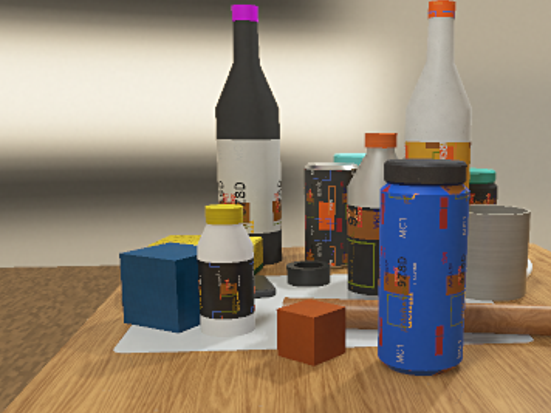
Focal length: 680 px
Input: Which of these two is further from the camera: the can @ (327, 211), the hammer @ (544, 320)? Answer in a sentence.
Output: Of the can @ (327, 211) and the hammer @ (544, 320), the more distant from the viewpoint is the can.
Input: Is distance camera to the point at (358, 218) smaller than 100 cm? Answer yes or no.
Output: Yes.
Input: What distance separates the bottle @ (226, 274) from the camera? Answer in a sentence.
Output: The z-distance from the camera to the bottle @ (226, 274) is 55.0 cm.
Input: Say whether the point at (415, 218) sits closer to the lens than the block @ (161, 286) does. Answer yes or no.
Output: Yes.
